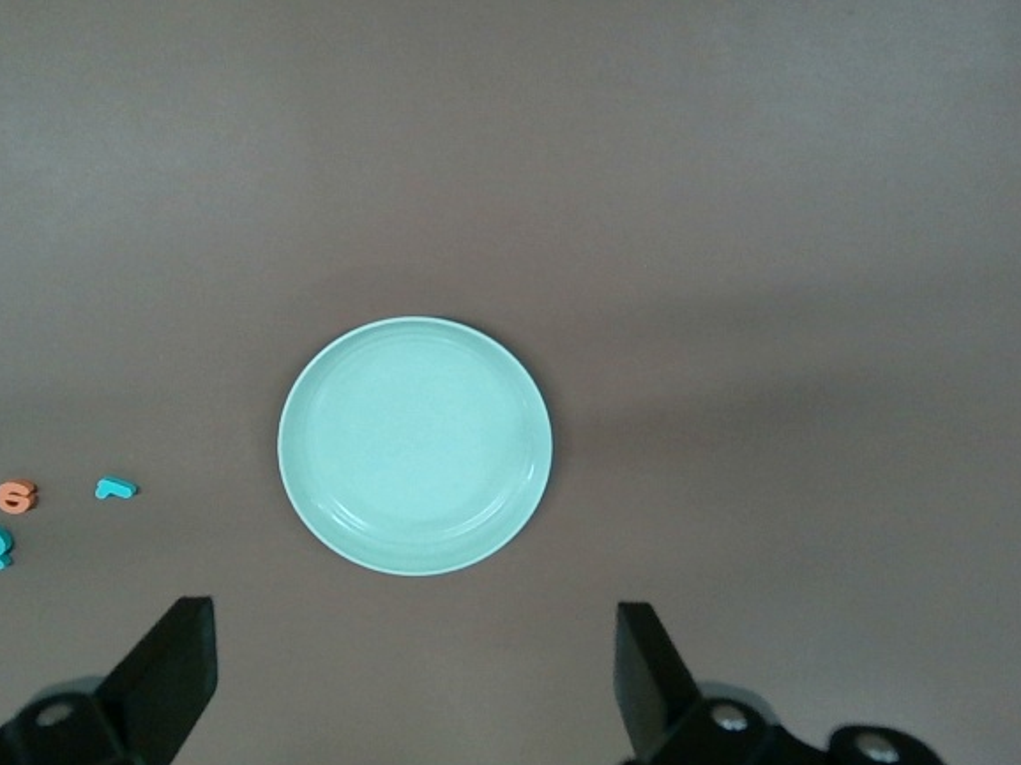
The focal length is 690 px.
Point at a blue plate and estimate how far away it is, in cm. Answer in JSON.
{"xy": [414, 428], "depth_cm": 51.5}
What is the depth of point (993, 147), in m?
0.481
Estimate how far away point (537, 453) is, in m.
0.504
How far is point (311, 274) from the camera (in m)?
0.489
